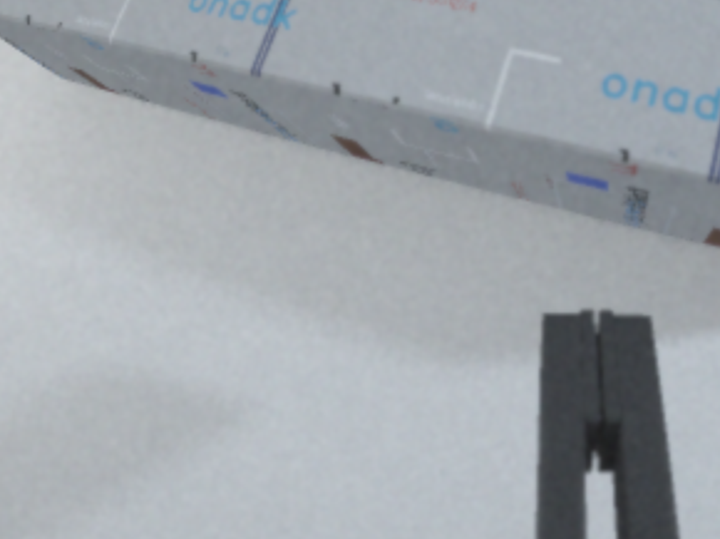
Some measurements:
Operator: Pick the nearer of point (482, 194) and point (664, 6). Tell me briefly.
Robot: Going with point (664, 6).
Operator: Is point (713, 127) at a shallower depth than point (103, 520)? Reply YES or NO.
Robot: YES
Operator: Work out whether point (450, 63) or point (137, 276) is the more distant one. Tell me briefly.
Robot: Point (137, 276).
